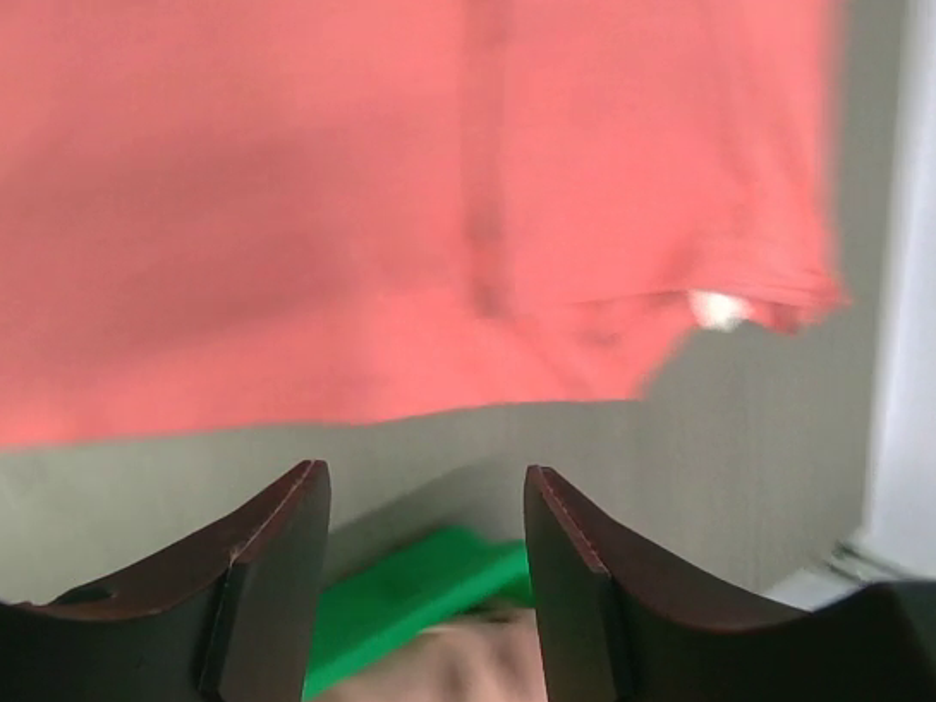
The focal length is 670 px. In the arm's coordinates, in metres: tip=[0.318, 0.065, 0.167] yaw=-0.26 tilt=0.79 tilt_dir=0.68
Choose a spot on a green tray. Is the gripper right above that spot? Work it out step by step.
Green tray: at (401, 591)
Where the gripper would land: (237, 361)
Offset right in the image: about 0.054 m
Offset up in the image: about -0.101 m
Image right, in the arm's axes = (cos(yaw), sin(yaw)) = (cos(-0.26), sin(-0.26)) = (0.966, -0.257)
Image up, in the arm's axes = (-sin(yaw), cos(yaw)) = (0.257, 0.966)
Move = offset right * image right + offset up * image up = 0.054 * (0.966, -0.257) + (-0.101) * (0.257, 0.966) = (0.026, -0.111) m
New position = tip + move = (0.318, 0.065) + (0.026, -0.111) = (0.344, -0.046) m
Distance to move = sqrt(0.026^2 + (-0.111)^2) = 0.114 m
Lined up (within 0.02 m)? 0.114 >= 0.02, so no
